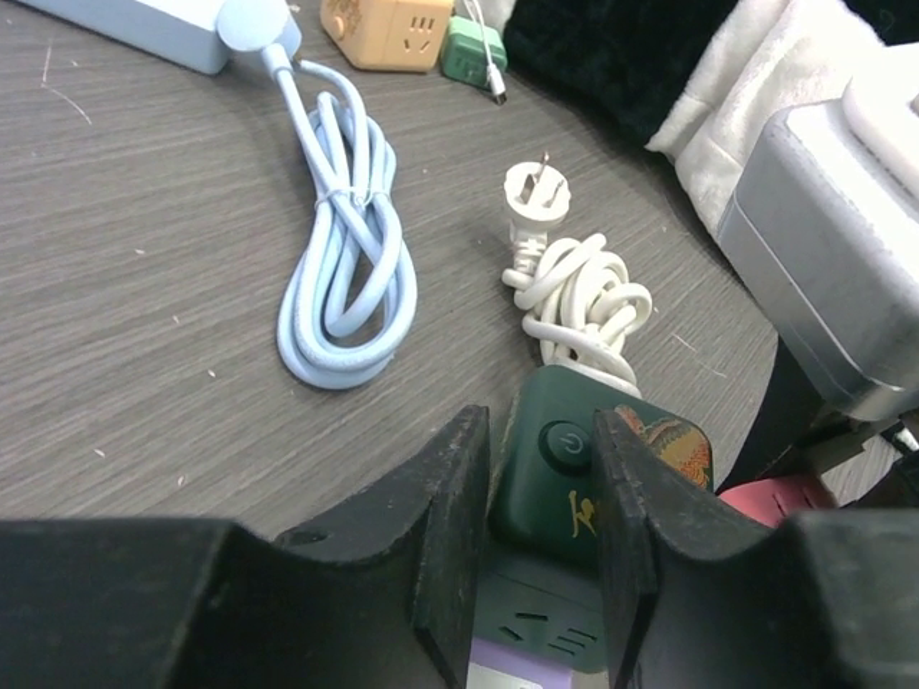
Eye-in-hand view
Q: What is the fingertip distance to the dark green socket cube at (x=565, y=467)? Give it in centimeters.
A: 1.5 centimeters
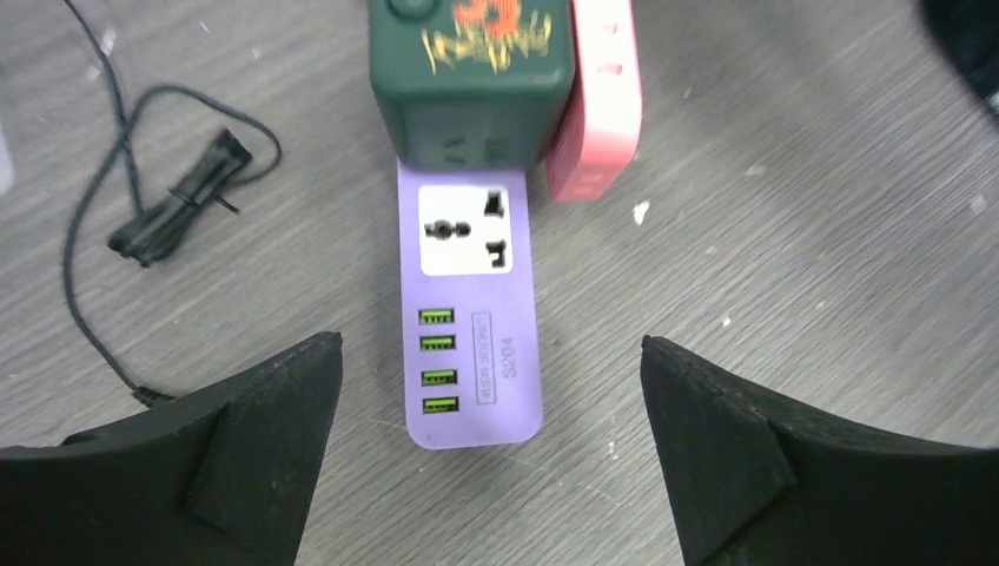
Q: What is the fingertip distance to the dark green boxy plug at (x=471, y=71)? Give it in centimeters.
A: 7.6 centimeters
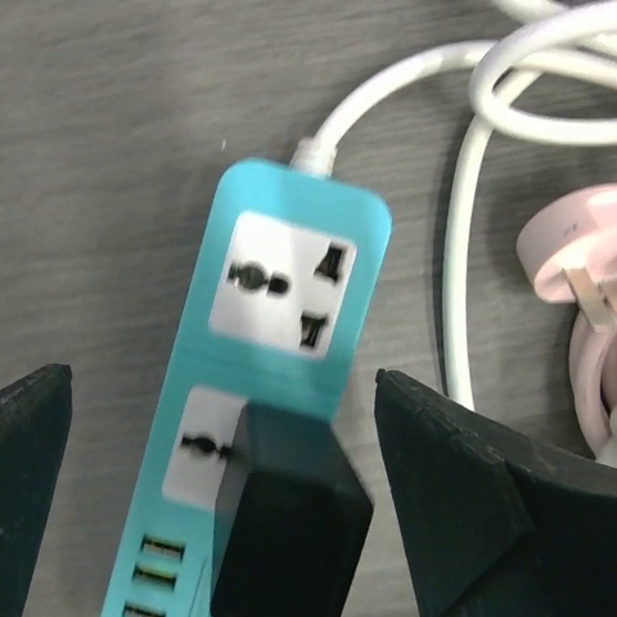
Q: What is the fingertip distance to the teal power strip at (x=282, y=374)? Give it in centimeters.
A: 1.7 centimeters
